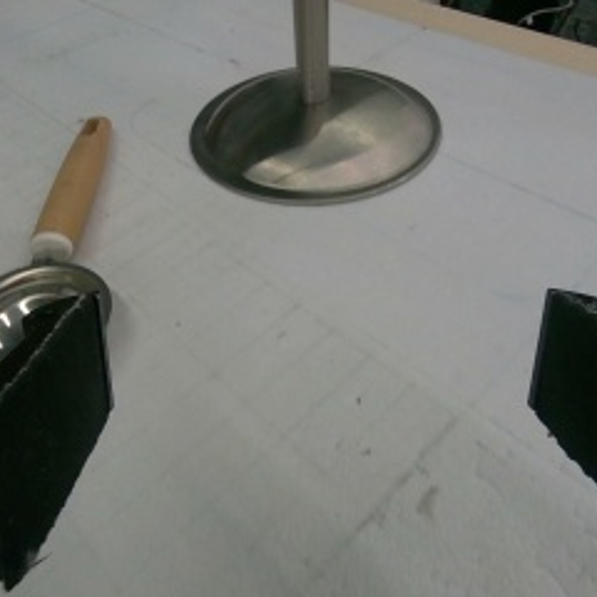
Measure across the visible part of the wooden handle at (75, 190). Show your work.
Physical size: about 2.0 cm
Edges: (55, 182), (92, 197)
Size in pixels = sqrt((92 - 55)^2 + (197 - 182)^2) = 40 px
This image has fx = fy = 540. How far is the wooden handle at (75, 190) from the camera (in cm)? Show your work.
Distance = focal length * physical size / size in pixels = 540 * 2.0 / 40 = 27.0 cm
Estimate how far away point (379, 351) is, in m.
0.208
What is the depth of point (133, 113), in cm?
35.3
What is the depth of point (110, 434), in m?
0.195
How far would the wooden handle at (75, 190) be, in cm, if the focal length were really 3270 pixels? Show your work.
Distance = focal length * physical size / size in pixels = 3270 * 2.0 / 40 = 163.5 cm
